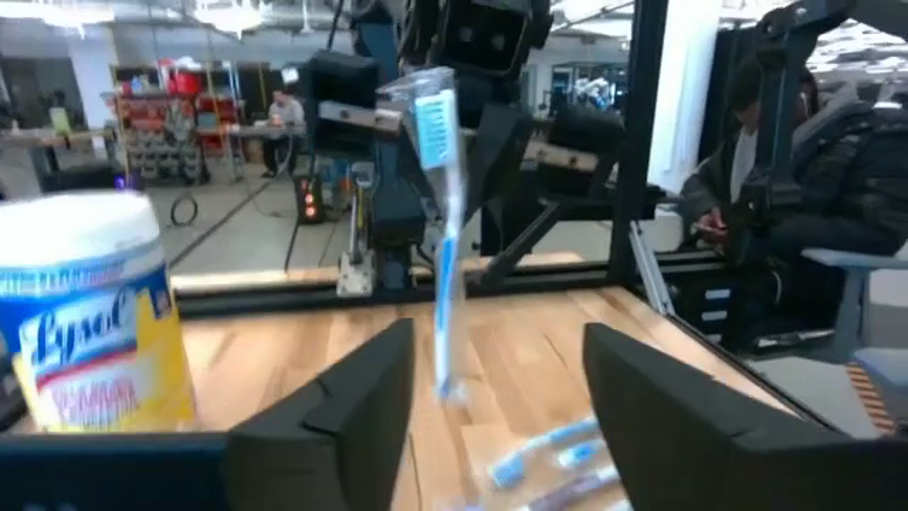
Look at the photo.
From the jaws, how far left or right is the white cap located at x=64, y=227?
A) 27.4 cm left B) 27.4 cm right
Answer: A)
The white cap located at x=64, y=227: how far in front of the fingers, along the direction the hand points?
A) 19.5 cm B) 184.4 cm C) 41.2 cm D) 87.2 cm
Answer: A)
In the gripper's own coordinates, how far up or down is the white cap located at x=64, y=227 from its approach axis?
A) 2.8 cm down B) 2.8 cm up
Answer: A)
